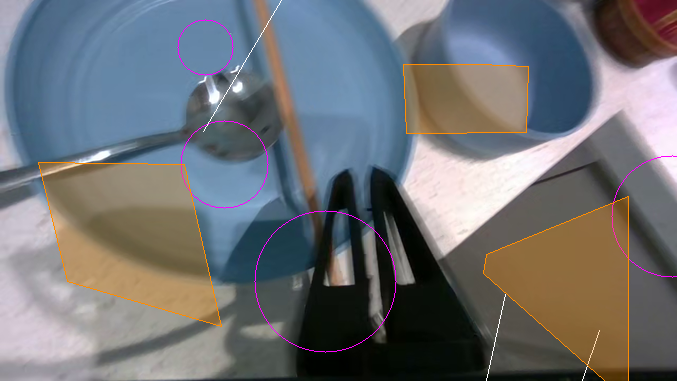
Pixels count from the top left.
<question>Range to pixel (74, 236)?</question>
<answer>17.6 centimeters</answer>
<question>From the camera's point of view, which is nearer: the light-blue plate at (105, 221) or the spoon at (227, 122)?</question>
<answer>the light-blue plate</answer>
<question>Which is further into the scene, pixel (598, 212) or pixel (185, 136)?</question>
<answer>pixel (598, 212)</answer>
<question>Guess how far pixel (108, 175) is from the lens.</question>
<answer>18.0 centimeters</answer>
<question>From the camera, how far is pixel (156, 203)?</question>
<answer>18.5 centimeters</answer>
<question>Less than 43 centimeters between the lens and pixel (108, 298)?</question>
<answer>yep</answer>
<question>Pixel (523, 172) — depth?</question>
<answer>27.3 centimeters</answer>
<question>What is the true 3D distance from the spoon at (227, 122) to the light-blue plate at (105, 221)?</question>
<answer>7.9 centimeters</answer>
